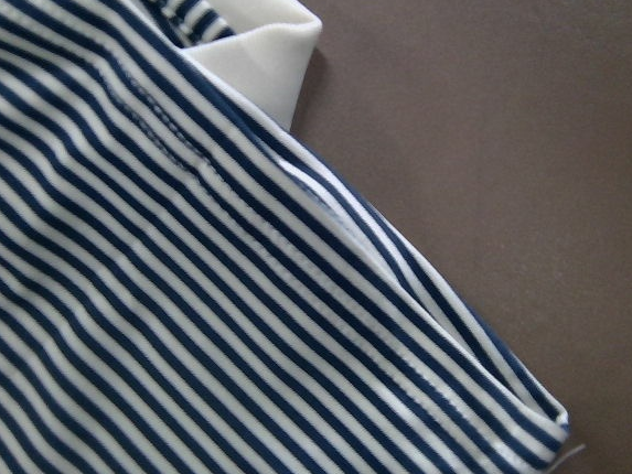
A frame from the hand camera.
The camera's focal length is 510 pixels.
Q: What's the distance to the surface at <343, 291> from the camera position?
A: That's 13.8cm.
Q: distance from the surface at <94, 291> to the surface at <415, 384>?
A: 9.2cm or so.
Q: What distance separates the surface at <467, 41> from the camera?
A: I'd say 15.5cm.
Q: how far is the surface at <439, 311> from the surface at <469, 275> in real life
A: Somewhere around 1.5cm.
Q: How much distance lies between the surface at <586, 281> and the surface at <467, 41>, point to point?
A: I'd say 8.0cm.
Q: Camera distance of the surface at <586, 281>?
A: That's 15.1cm.
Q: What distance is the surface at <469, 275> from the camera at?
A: Roughly 15.0cm from the viewpoint.
